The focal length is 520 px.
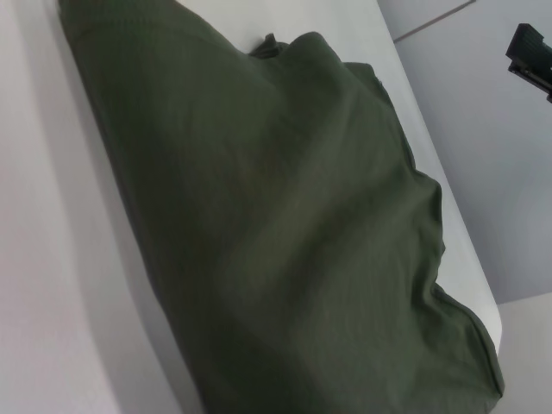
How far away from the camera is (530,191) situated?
2.326 ft

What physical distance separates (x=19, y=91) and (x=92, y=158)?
3.2 cm

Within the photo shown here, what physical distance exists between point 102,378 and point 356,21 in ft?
1.61

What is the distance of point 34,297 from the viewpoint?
158mm

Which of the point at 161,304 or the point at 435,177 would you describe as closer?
the point at 161,304

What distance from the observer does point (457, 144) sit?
74.1 centimetres

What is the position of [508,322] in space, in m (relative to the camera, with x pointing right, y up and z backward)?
(0.336, -0.157, -0.749)

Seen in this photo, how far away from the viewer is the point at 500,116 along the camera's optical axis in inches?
27.94

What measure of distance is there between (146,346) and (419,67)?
658 millimetres

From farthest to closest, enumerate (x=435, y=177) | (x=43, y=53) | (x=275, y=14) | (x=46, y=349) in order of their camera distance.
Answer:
(x=435, y=177), (x=275, y=14), (x=43, y=53), (x=46, y=349)

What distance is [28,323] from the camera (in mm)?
154

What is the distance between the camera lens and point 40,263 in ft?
0.54

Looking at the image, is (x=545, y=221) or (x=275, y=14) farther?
(x=545, y=221)

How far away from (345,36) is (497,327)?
397mm

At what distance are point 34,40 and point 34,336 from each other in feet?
0.34

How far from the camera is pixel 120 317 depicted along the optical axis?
18.2cm

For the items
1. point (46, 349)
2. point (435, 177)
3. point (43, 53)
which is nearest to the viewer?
point (46, 349)

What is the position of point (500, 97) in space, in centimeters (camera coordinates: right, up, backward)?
(30.6, 15.2, -70.4)

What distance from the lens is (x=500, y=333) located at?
0.65 m

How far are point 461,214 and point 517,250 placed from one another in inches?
3.44

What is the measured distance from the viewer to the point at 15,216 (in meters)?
0.16

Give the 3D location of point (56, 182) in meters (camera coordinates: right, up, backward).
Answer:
(-0.071, 0.010, -0.177)

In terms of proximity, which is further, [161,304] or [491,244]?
[491,244]
